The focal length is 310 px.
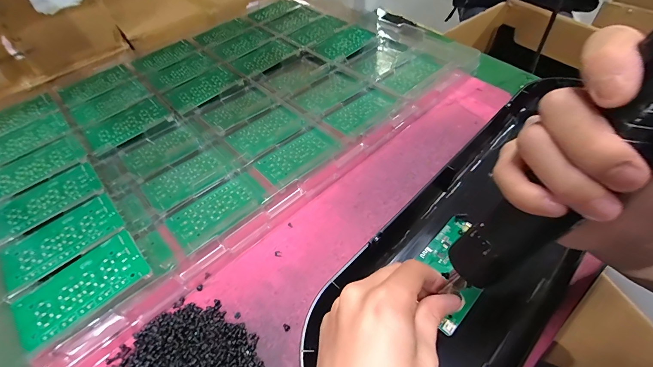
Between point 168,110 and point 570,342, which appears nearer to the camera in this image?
point 168,110

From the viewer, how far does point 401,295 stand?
0.179 meters

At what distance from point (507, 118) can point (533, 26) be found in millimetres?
973

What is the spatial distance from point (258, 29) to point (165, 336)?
52.6 centimetres

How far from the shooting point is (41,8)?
28.48 inches

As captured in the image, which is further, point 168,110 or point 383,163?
point 168,110

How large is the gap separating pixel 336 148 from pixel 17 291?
344 mm

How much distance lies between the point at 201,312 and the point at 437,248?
231mm

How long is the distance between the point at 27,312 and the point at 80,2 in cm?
82.7

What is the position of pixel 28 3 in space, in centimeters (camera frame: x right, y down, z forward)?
(-68.4, -41.5, 71.0)

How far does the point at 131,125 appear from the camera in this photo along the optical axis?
0.425 metres

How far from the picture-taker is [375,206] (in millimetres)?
348

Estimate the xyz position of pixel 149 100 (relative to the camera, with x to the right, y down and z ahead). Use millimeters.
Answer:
(-265, -124, 462)

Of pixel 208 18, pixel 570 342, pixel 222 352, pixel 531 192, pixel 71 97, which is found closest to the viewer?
pixel 531 192

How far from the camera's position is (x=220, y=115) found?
451 mm

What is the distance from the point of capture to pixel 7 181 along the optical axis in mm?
368

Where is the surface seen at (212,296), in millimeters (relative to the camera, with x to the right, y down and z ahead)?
(-108, 108, 295)

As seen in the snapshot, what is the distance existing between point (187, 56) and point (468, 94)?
470mm

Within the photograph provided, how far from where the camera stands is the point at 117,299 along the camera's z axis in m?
0.275

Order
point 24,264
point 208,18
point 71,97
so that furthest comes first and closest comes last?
1. point 208,18
2. point 71,97
3. point 24,264

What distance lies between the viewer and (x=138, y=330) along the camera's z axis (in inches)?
10.91

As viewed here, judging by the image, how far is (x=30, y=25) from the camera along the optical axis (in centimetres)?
73.7
